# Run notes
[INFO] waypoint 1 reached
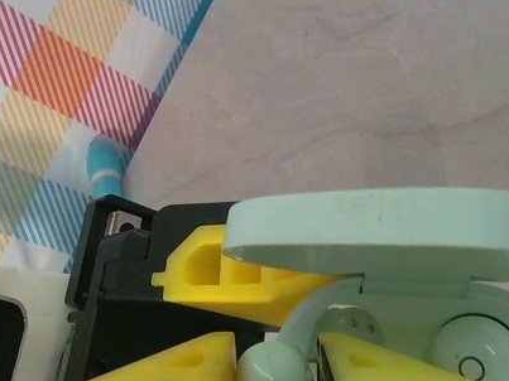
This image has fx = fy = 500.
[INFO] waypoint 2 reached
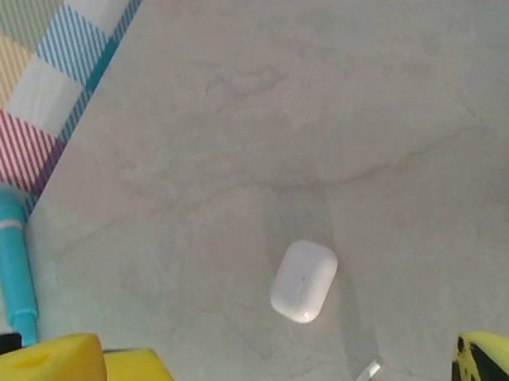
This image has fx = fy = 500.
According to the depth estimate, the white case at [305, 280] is 371 mm from the camera.
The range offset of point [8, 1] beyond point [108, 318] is 137 mm.
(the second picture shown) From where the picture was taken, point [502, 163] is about 339 mm away.
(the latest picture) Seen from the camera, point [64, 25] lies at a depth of 704 mm.
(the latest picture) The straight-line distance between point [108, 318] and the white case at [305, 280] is 237 mm.
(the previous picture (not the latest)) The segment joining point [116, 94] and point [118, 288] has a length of 607 mm.
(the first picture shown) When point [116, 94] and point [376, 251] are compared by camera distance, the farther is point [116, 94].
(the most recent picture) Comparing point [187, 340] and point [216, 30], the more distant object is point [216, 30].
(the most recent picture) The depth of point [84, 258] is 565 mm.
